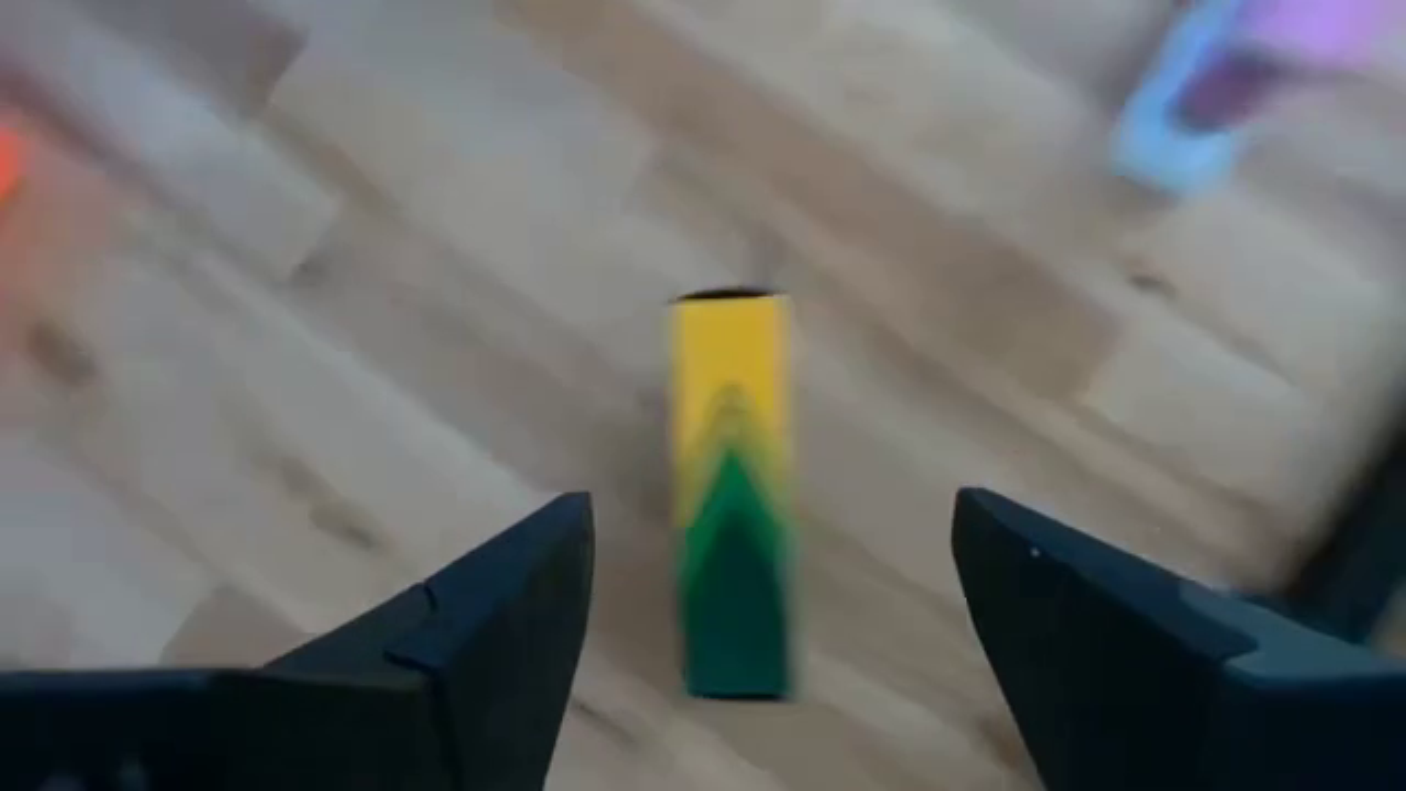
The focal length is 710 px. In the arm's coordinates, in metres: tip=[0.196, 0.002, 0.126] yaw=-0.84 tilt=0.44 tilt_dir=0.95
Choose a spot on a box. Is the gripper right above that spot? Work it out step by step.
Box: at (730, 495)
Spot straight below the gripper: (785, 491)
Gap right in the picture: about -0.013 m
Gap up in the picture: about -0.001 m
Picture right, in the arm's axes = (cos(yaw), sin(yaw)) = (cos(-0.84), sin(-0.84)) = (0.667, -0.745)
Picture up, in the arm's axes = (-sin(yaw), cos(yaw)) = (0.745, 0.667)
Move = gap right * picture right + gap up * picture up = -0.013 * (0.667, -0.745) + (-0.001) * (0.745, 0.667) = (-0.009, 0.009) m
Goal = tip + move = (0.196, 0.002) + (-0.009, 0.009) = (0.187, 0.011) m
Distance to move = sqrt((-0.009)^2 + 0.009^2) = 0.013 m
Lined up (within 0.02 m)? 0.013 < 0.02, so yes
